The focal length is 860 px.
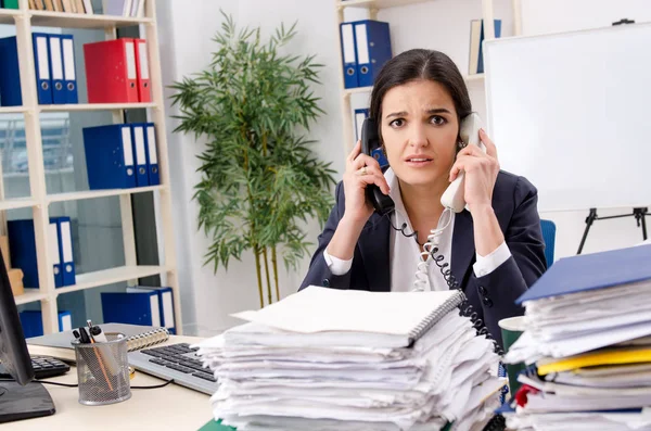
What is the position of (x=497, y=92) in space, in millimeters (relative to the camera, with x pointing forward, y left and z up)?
(3527, -704, 502)

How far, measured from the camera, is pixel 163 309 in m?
4.39

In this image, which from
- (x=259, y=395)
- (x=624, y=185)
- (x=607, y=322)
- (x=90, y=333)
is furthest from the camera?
(x=624, y=185)

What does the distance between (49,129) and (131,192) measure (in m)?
0.53

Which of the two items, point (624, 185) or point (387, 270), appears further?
point (624, 185)

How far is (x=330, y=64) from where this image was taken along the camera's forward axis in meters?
4.66

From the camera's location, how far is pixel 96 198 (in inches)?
183

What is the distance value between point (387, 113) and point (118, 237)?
303 centimetres

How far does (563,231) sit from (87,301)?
2464mm

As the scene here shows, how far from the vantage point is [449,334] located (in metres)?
1.06

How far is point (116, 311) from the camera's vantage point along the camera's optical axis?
4.39m

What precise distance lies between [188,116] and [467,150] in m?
2.99

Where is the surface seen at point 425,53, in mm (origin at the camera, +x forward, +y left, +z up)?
(2031, -237, 381)

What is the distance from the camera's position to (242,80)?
14.6 feet

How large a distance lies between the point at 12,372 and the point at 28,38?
2.61 meters

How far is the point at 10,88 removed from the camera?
3834 mm

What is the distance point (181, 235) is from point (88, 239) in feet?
1.63

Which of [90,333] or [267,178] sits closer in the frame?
[90,333]

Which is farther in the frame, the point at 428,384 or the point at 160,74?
the point at 160,74

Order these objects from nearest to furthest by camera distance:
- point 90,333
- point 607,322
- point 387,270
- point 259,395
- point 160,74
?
point 607,322, point 259,395, point 90,333, point 387,270, point 160,74

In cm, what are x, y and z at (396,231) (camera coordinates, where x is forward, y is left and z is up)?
(204, -17, -4)

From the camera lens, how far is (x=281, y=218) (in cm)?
442

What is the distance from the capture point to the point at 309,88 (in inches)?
187
